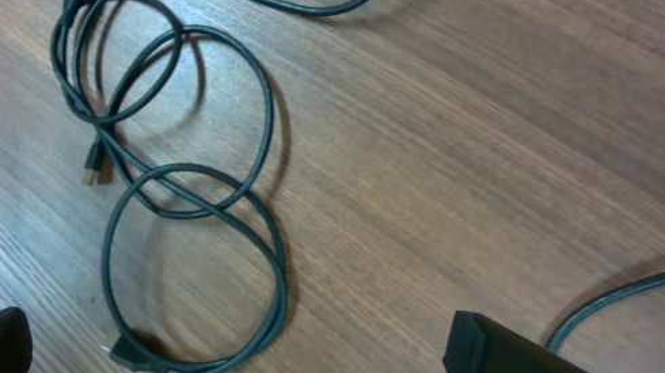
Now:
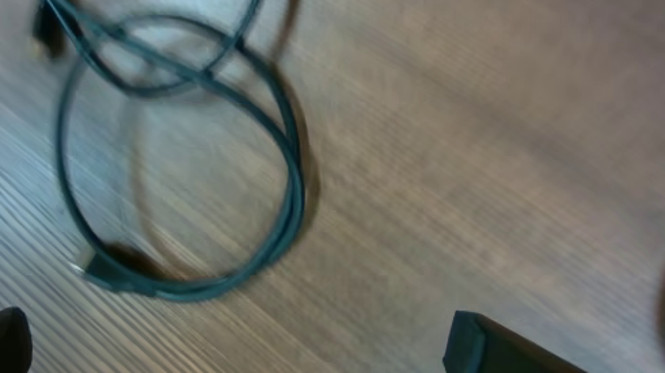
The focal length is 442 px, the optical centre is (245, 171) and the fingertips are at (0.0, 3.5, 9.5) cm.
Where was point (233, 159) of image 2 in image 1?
[235, 269]
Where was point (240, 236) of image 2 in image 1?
[237, 328]
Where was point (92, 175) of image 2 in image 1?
[124, 274]
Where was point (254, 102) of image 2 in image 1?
[254, 230]
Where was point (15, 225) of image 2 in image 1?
[51, 310]
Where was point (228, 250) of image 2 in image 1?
[227, 338]
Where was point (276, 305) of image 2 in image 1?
out of view
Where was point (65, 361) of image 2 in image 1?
out of view
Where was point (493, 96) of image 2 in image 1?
[417, 237]
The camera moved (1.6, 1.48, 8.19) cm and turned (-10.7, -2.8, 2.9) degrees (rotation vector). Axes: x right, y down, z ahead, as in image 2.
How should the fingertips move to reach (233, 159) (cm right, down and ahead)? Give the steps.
Match in image 1: (235, 269)
Lens distortion: small
With the camera's turn undone = (235, 269) rotated by (10.7, 2.8, -2.9) degrees = (259, 185)
Disparity in x = 259 - 233 = 26 px
Pixels from centre = 259 - 245 = 14 px
Depth = (focal length * move right - pixels from centre * move ahead) / disparity = (442 * 1.6 - 14 * 8.19) / 26 = (707.2 - 114.66) / 26 = 592.54 / 26 = 22.8 cm
Right of the camera = (x - centre x) * depth / focal length = (233 - 245) * 22.8 / 442 = -0.6 cm
Down from the camera = (y - centre y) * depth / focal length = (159 - 171) * 22.8 / 442 = -0.6 cm
From the fingertips = (right, down, depth) - fingertips = (-0.6, -0.6, 22.8) - (0.0, 3.5, 9.5) = (-0.6, -4.1, 13.3) cm
Between the fingers? no
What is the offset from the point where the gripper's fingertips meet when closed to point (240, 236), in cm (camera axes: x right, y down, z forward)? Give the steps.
Match in image 1: (237, 328)
Lens distortion: small
With the camera's turn undone = (237, 328) rotated by (10.7, 2.8, -2.9) degrees = (264, 240)
Disparity in x = 264 - 240 = 24 px
Pixels from centre = 264 - 245 = 19 px
Depth = (focal length * move right - pixels from centre * move ahead) / disparity = (442 * 1.6 - 19 * 8.19) / 24 = (707.2 - 155.61) / 24 = 551.59 / 24 = 23.0 cm
Right of the camera = (x - centre x) * depth / focal length = (240 - 245) * 23.0 / 442 = -0.3 cm
Down from the camera = (y - centre y) * depth / focal length = (236 - 171) * 23.0 / 442 = 3.4 cm
From the fingertips = (right, down, depth) - fingertips = (-0.3, 3.4, 23.0) - (0.0, 3.5, 9.5) = (-0.3, -0.1, 13.5) cm
Between the fingers? no
